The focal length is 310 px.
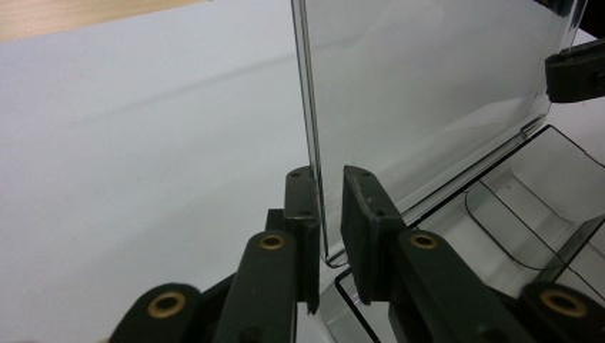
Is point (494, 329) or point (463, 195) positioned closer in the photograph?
point (494, 329)

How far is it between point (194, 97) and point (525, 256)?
0.795 ft

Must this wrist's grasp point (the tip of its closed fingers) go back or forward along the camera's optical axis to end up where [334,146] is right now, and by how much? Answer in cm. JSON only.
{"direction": "back", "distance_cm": 1.8}

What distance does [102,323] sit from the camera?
5.35 inches

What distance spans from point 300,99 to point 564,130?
0.240 m

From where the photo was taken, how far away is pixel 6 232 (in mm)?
150

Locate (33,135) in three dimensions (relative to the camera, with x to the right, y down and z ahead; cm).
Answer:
(-16.0, -2.2, 18.2)

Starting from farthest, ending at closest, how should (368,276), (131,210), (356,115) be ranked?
1. (131,210)
2. (356,115)
3. (368,276)

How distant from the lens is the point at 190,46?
25.2cm

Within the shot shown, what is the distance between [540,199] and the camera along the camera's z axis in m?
0.219

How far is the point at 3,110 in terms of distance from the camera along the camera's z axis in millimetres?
188

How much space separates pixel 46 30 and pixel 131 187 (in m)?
0.193

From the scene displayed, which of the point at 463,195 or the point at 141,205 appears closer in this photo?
the point at 141,205

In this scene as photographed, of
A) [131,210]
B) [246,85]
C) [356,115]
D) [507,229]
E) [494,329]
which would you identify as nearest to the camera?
[494,329]

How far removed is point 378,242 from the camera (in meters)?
0.071

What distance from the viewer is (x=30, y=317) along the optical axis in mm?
133

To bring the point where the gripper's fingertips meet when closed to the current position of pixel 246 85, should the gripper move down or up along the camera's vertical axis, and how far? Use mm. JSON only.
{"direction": "up", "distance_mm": 74}

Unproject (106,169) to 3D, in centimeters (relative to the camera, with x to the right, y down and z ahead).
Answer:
(-11.4, -0.1, 17.8)

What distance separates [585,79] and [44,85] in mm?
330

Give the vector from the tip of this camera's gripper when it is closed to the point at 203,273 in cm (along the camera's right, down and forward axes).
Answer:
(-5.9, 4.4, 4.1)

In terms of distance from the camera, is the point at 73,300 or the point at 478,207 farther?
the point at 478,207

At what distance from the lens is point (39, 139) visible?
0.595 feet

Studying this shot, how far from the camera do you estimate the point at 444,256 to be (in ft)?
0.205

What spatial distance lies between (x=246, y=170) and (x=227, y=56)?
11.4cm

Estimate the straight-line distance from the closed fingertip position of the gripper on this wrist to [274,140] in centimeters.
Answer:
10.6

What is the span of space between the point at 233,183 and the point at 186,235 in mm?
40

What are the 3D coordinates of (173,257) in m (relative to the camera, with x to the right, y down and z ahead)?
(-0.066, 0.044, 0.157)
